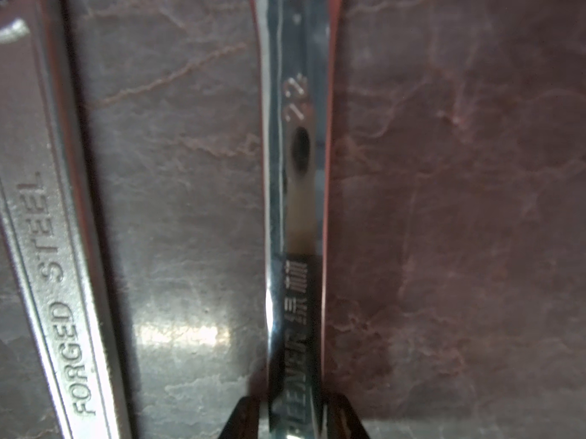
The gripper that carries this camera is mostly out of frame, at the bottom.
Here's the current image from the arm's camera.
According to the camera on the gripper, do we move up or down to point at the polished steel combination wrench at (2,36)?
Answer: up
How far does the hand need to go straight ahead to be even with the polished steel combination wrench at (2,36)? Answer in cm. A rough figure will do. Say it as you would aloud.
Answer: two centimetres
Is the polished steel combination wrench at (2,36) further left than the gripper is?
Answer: yes
